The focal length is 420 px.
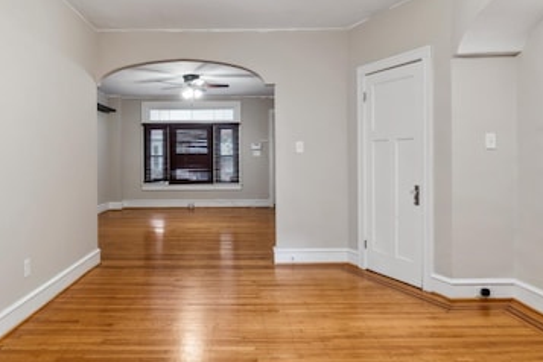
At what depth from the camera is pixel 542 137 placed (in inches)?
130

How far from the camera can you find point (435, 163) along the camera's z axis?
372cm

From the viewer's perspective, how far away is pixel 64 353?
2.56 meters

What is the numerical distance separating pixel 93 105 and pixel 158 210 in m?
5.10

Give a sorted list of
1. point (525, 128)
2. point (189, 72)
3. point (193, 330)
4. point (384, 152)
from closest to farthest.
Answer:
point (193, 330) → point (525, 128) → point (384, 152) → point (189, 72)

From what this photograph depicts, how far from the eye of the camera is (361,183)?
4.47m

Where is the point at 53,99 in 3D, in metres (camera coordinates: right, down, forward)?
(-1.87, -0.70, 3.41)

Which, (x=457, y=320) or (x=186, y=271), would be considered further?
(x=186, y=271)

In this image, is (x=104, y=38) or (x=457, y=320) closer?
(x=457, y=320)

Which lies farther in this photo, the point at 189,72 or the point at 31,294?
the point at 189,72

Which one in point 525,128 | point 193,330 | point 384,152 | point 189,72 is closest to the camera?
point 193,330

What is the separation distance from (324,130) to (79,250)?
9.43ft

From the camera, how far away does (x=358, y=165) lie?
4478 mm

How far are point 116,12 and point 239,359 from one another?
3.25 m

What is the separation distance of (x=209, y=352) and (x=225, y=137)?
7.50 metres

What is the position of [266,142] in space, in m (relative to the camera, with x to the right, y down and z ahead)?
(-0.15, -0.93, 9.80)

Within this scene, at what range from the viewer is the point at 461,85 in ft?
11.5

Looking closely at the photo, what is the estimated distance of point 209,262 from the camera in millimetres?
4818

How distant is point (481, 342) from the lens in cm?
287

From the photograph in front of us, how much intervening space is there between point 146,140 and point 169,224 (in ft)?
9.68

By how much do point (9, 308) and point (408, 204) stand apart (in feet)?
11.0

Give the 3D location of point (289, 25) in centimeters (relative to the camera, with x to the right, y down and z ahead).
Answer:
(18, -167, 438)

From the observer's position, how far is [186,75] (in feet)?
22.0
